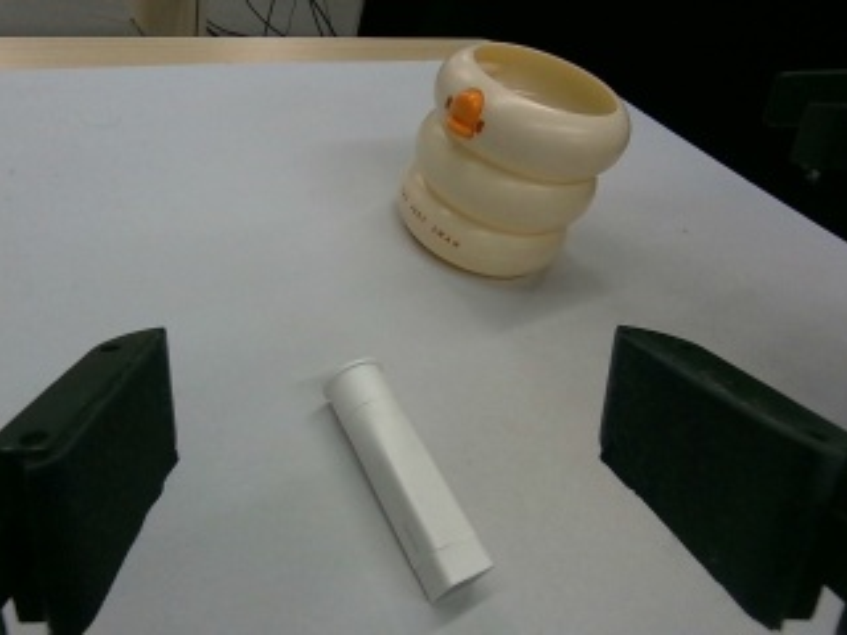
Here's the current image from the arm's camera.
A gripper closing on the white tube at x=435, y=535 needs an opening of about 0.9 inches.
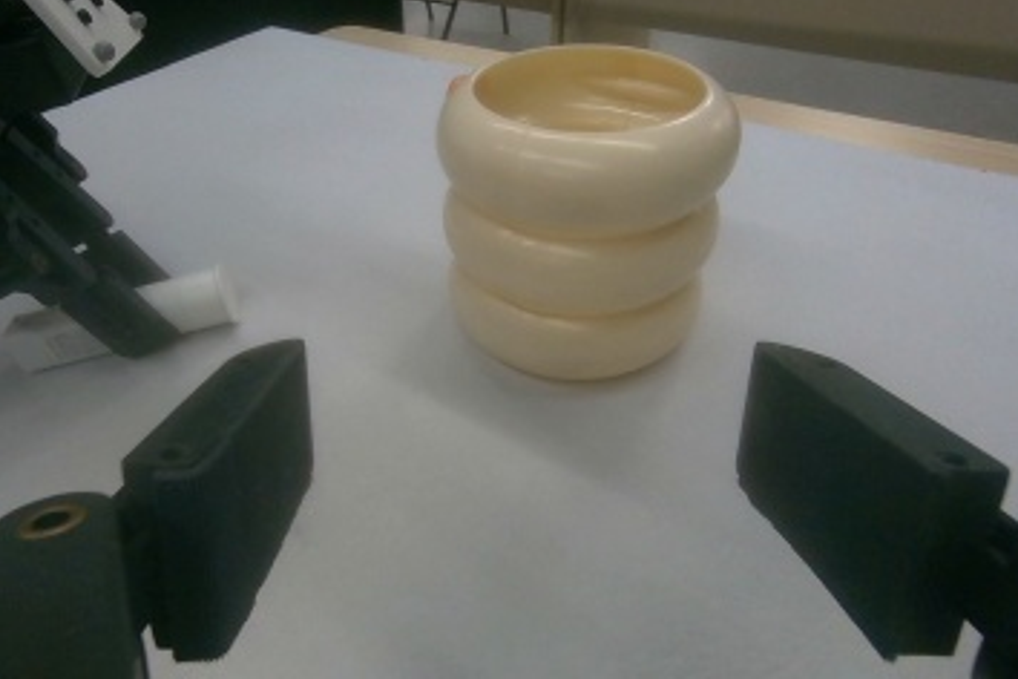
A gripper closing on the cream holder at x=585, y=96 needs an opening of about 3.7 inches.
